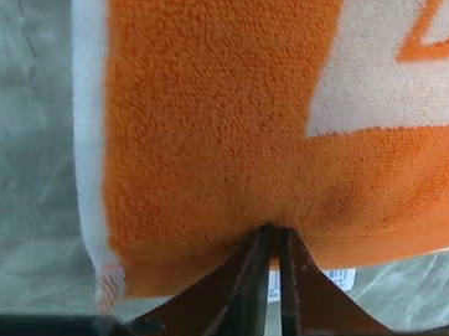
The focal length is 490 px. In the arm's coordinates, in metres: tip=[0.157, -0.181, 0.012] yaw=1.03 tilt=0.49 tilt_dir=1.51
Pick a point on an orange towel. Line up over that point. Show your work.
Orange towel: at (386, 67)
Spot straight below the gripper: (272, 236)
Error right in the picture ≈ 0.032 m
Error up in the picture ≈ 0.052 m
Picture right, in the arm's axes = (cos(yaw), sin(yaw)) = (cos(1.03), sin(1.03)) = (0.515, 0.857)
Picture up, in the arm's axes = (-sin(yaw), cos(yaw)) = (-0.857, 0.515)
Move = error right * picture right + error up * picture up = 0.032 * (0.515, 0.857) + 0.052 * (-0.857, 0.515) = (-0.028, 0.054) m
Target = tip + move = (0.157, -0.181) + (-0.028, 0.054) = (0.129, -0.127) m
Distance to move = sqrt((-0.028)^2 + 0.054^2) = 0.061 m
Lined up already (within 0.02 m)? 0.061 >= 0.02, so no
